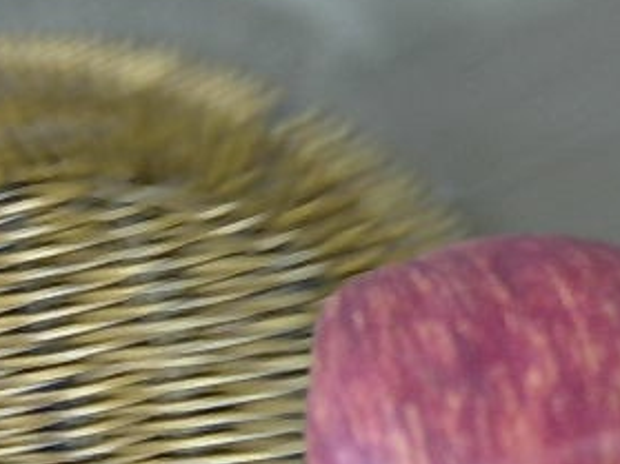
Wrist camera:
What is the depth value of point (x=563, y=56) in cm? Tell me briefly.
24.3 cm from the camera.

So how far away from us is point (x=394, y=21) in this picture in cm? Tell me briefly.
It's about 24.8 cm away.

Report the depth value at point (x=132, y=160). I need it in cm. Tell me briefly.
That's 25.5 cm.

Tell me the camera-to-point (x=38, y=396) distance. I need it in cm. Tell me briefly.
Approximately 27.4 cm.

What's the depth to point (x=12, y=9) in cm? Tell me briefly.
Approximately 26.5 cm.

